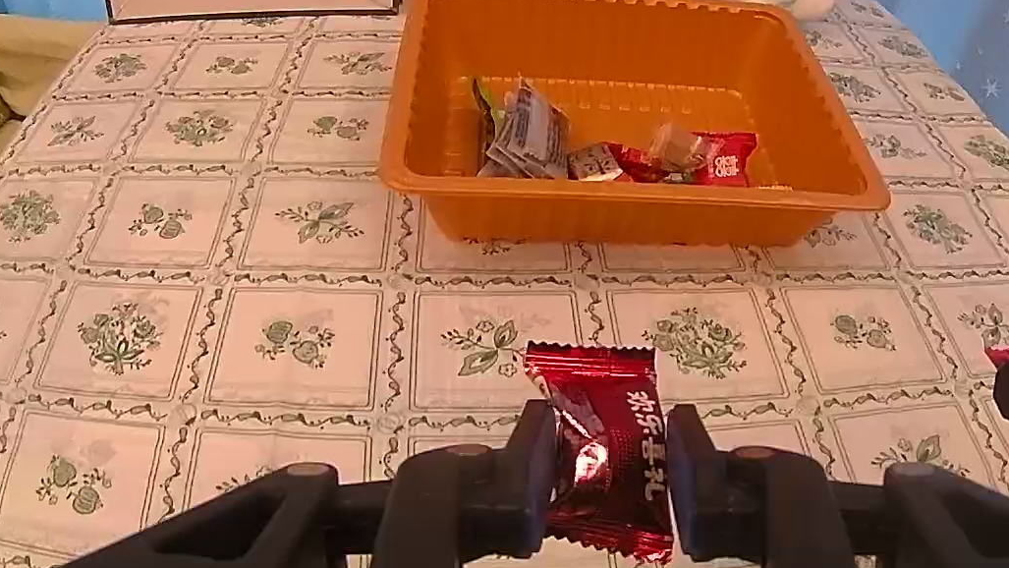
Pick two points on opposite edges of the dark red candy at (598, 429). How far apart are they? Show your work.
Physical span ≈ 4.5 cm
Endpoints: (587, 347), (616, 553)
Span in the image = √((616 - 587)² + (553 - 347)²) = 208 px
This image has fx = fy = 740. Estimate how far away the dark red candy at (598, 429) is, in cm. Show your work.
Depth = focal length · physical span / span in the image = 740 · 4.5 / 208 = 16.0 cm
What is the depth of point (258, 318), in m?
0.34
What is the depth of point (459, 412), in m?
0.33
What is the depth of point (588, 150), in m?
0.43
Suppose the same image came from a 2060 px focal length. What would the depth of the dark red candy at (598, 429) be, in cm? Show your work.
Depth = focal length · physical span / span in the image = 2060 · 4.5 / 208 = 44.6 cm
